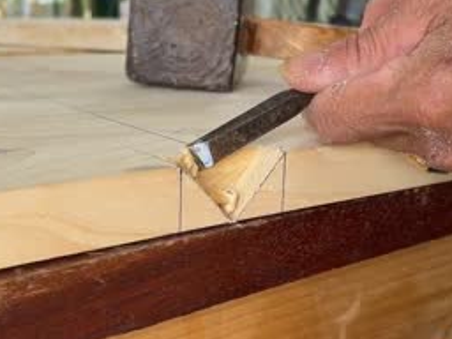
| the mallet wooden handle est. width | 2.7 cm. |
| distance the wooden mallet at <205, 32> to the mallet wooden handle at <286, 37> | 19.2 cm. |
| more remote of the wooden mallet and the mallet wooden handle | The mallet wooden handle. |
